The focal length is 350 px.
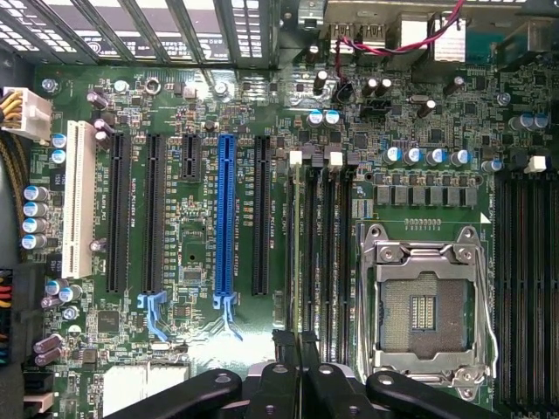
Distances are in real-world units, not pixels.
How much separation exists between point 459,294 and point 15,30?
0.275m

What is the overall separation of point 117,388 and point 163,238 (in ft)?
0.281

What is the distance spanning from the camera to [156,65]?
0.660 ft

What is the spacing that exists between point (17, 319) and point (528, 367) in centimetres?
28.6

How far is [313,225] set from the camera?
20.1 cm

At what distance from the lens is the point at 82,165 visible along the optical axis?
18.8 centimetres

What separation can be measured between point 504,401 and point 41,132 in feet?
1.010

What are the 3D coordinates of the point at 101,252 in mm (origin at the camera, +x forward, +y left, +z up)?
(196, 102, -23)

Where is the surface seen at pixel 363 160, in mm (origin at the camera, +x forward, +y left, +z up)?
(204, -50, 32)

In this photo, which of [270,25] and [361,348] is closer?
[270,25]

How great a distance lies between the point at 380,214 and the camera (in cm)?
20.3

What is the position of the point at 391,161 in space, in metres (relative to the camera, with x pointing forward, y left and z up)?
(0.200, -0.066, 0.031)

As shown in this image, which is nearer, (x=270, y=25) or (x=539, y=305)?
(x=270, y=25)

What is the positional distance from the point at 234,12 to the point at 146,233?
0.409ft

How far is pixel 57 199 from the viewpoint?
7.75 inches

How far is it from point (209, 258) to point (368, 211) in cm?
9.7

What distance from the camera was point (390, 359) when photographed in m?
0.196

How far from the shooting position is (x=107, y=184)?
0.199 m

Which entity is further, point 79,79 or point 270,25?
point 79,79

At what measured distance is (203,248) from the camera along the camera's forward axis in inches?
7.88

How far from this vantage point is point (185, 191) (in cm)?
20.1
